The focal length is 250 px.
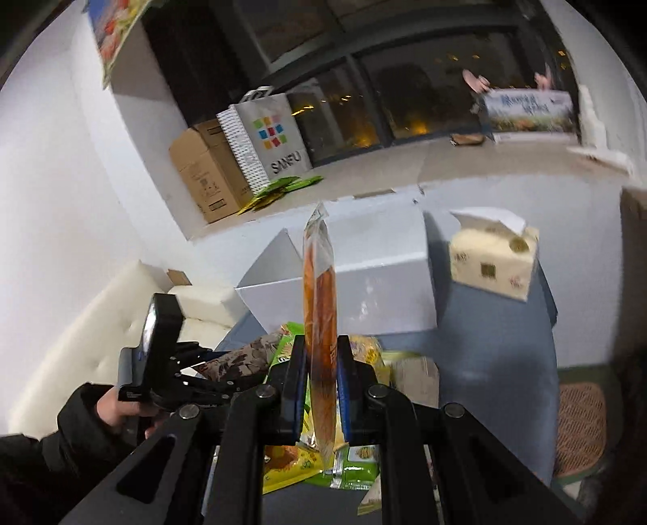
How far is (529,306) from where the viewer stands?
9.99 inches

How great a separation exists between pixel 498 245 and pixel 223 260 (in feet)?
2.836

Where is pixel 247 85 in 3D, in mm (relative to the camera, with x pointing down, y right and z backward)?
(-1097, -403, -1040)

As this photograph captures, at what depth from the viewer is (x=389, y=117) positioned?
792 mm

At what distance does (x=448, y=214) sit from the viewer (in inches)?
16.47

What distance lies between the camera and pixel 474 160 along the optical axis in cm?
42.2

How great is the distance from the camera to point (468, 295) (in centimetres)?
32.5

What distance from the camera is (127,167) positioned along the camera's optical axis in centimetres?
79.3

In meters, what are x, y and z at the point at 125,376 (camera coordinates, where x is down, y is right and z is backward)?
(0.097, -0.193, -0.177)

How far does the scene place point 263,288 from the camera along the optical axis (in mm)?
349

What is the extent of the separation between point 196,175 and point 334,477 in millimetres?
1019

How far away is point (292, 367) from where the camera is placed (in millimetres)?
95

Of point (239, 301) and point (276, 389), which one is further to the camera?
point (239, 301)

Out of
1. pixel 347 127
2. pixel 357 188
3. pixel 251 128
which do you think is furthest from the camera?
pixel 347 127

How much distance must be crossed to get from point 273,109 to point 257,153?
241 mm

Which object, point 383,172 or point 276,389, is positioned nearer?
point 276,389

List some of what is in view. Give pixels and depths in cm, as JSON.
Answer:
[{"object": "orange snack packet", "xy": [319, 343], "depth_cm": 10.7}]

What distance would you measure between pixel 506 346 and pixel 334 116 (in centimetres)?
102.4
